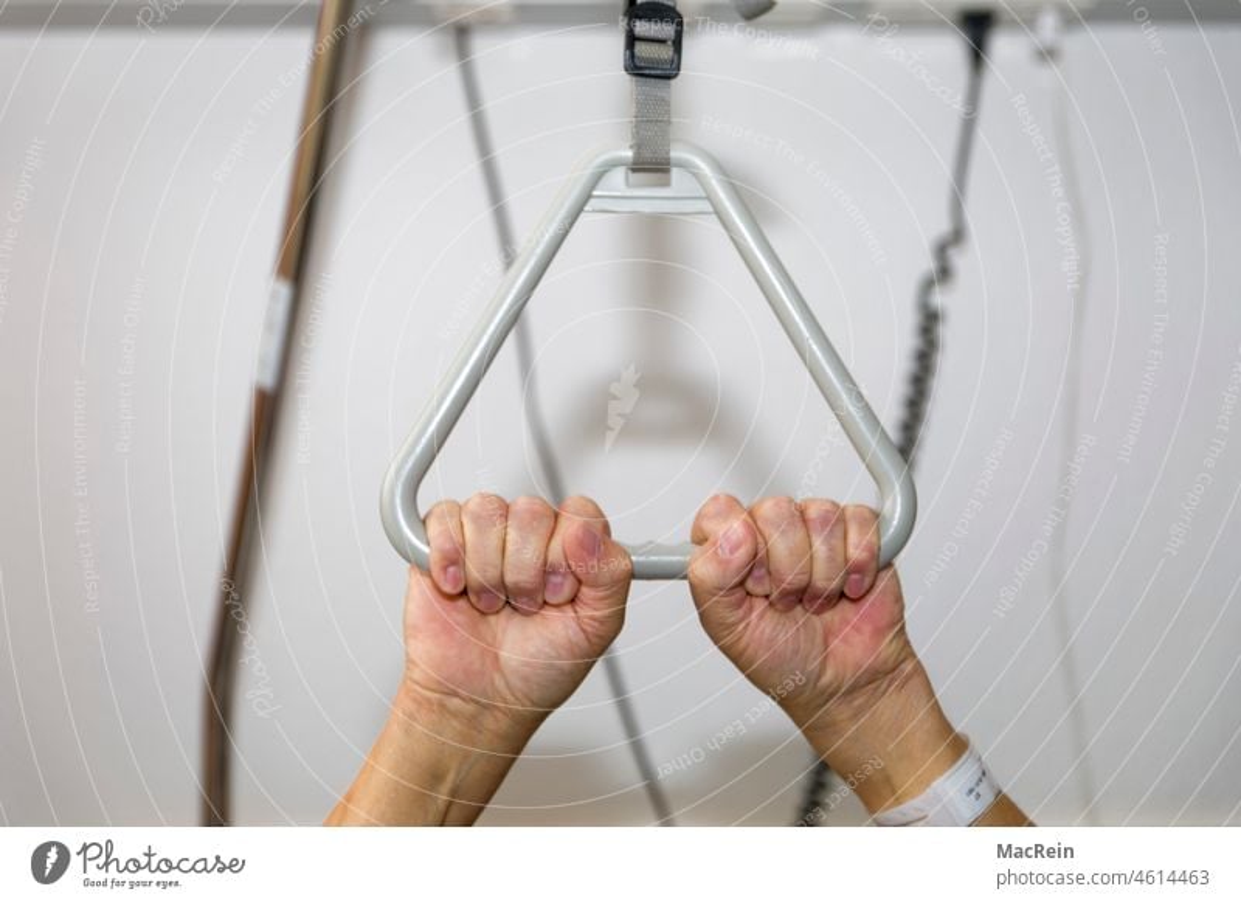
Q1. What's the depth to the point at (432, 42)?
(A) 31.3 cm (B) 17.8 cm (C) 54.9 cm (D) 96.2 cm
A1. (D)

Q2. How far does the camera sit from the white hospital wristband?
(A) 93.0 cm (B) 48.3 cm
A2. (A)

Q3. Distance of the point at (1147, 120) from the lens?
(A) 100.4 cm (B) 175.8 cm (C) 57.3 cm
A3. (A)

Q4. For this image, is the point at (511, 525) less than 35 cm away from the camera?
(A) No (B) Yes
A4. (A)

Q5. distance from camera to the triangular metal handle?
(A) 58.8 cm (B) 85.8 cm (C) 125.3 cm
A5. (B)

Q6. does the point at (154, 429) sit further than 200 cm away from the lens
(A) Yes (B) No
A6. (B)

